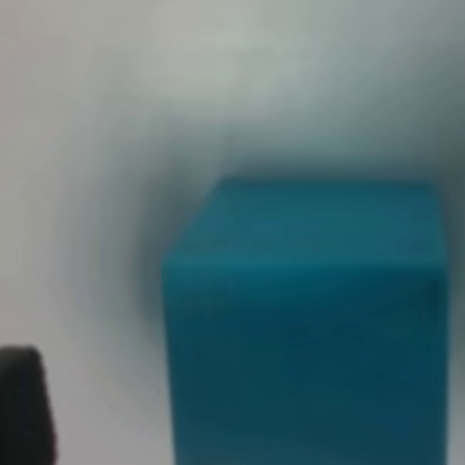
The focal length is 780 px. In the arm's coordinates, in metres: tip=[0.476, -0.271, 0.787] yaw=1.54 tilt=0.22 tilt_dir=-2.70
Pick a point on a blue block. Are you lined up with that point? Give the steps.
Blue block: at (306, 287)
Going straight down, the gripper lands at: (341, 373)
Offset right in the image ≈ -0.005 m
Offset up in the image ≈ 0.018 m
Image right, in the arm's axes = (cos(yaw), sin(yaw)) = (cos(1.54), sin(1.54)) = (0.031, 1.000)
Image up, in the arm's axes = (-sin(yaw), cos(yaw)) = (-1.000, 0.031)
Move = offset right × image right + offset up × image up = -0.005 × (0.031, 1.000) + 0.018 × (-1.000, 0.031) = (-0.018, -0.004) m
New position = tip + move = (0.476, -0.271) + (-0.018, -0.004) = (0.458, -0.275) m
Length of the move = √((-0.018)² + (-0.004)²) = 0.018 m
Lined up (within 0.02 m)? 0.018 < 0.02, so yes
